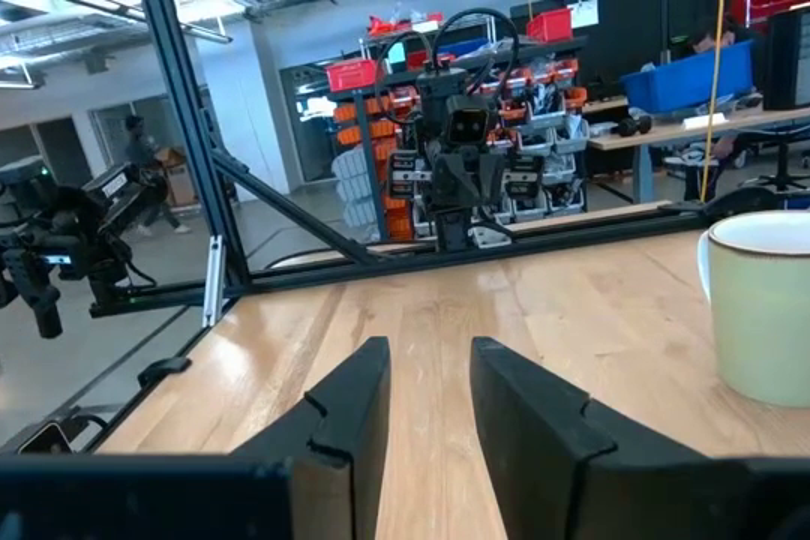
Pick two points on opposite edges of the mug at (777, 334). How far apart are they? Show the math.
Physical span ≈ 13.6 cm
Endpoints: (777, 212), (777, 404)
Span in the image = 404 − 212 = 192 px
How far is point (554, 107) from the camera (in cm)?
209.1
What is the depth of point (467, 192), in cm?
54.0
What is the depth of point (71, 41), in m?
4.321
